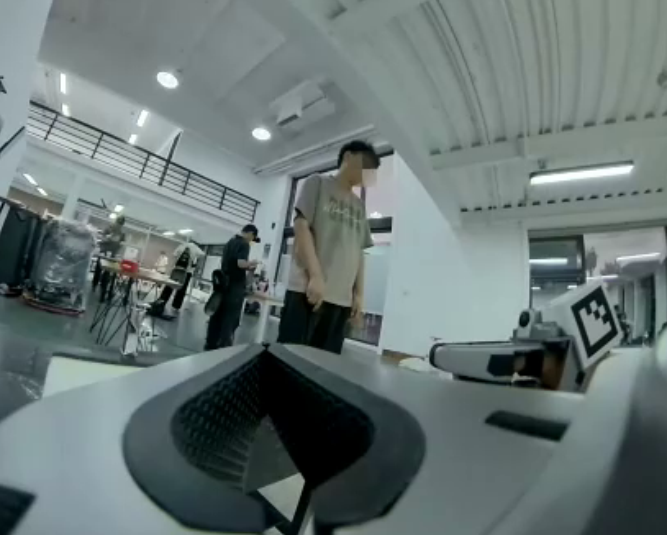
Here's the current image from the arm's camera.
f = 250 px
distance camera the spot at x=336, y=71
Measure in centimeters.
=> 149 centimeters
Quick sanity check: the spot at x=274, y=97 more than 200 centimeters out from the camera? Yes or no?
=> Yes
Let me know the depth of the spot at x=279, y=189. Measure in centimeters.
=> 726 centimeters
